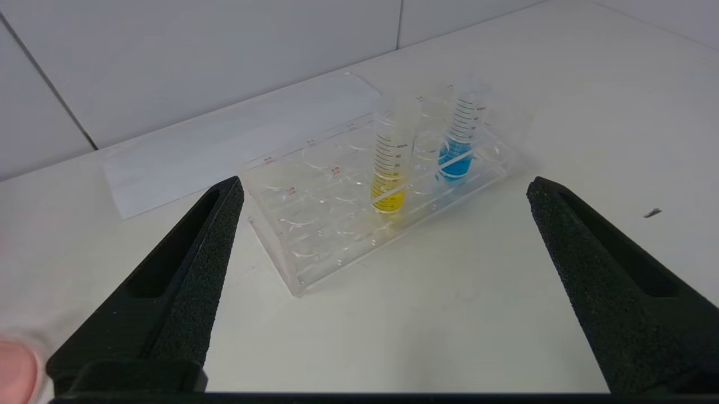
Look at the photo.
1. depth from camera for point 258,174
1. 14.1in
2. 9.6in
1
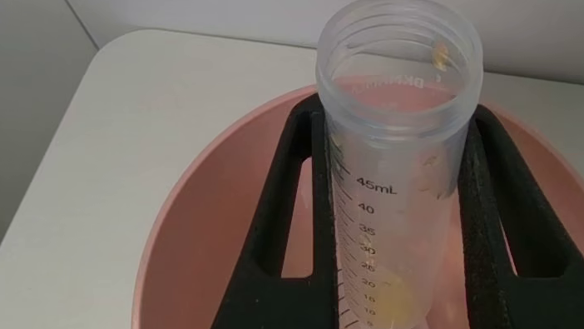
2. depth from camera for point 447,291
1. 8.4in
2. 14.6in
1
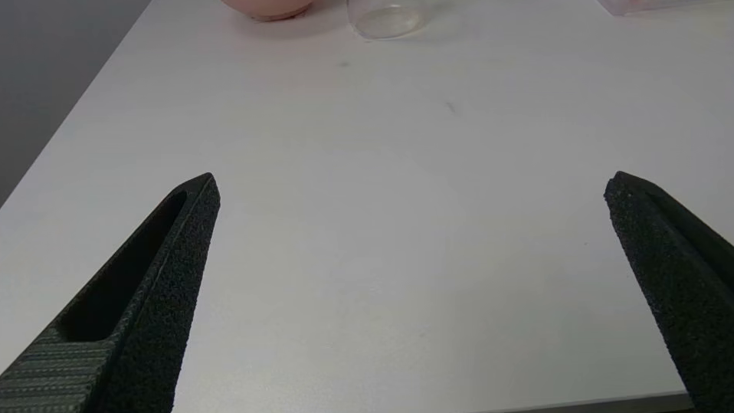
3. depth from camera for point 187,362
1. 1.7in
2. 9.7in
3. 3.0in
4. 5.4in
2
